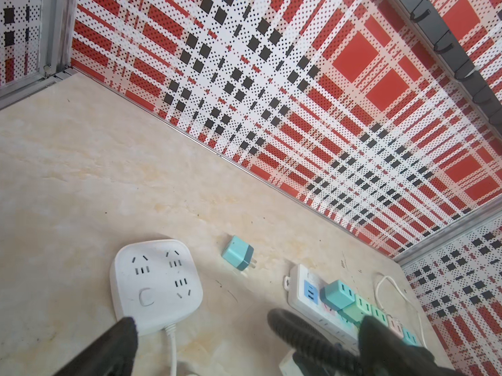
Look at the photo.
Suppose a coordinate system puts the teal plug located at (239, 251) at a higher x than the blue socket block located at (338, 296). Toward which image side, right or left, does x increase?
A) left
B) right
A) left
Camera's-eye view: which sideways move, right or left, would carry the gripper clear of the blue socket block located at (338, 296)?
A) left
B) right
A) left
